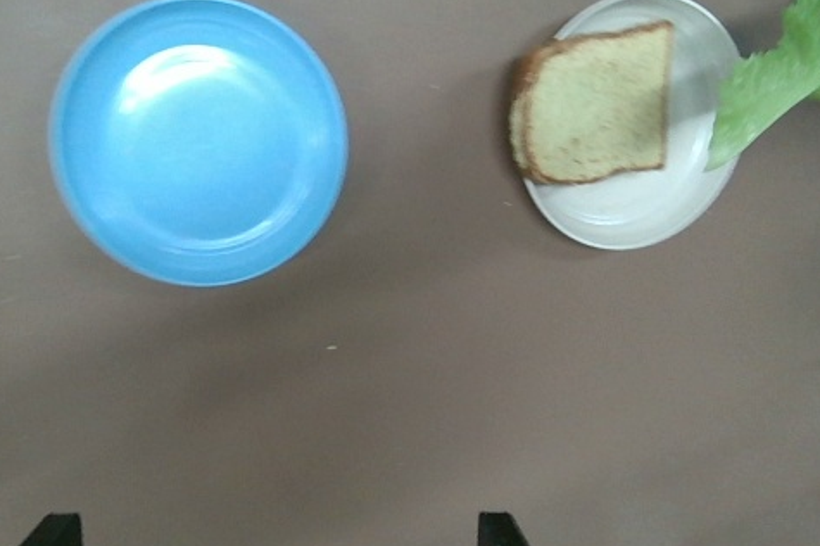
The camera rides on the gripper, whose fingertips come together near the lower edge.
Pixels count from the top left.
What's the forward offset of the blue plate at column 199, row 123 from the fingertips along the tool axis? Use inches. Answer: 12.8 inches
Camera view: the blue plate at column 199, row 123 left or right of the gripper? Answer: left
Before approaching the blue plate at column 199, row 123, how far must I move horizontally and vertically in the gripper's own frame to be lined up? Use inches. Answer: 3.1 inches to the left, 5.5 inches up
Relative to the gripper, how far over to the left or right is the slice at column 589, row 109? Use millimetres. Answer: 207 millimetres to the right
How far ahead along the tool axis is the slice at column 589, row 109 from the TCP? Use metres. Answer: 0.347 metres
